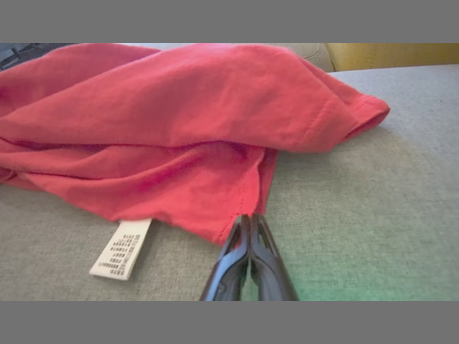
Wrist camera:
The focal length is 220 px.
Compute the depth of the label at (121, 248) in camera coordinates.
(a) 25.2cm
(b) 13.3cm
b

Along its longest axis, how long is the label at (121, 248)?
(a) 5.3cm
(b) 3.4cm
b

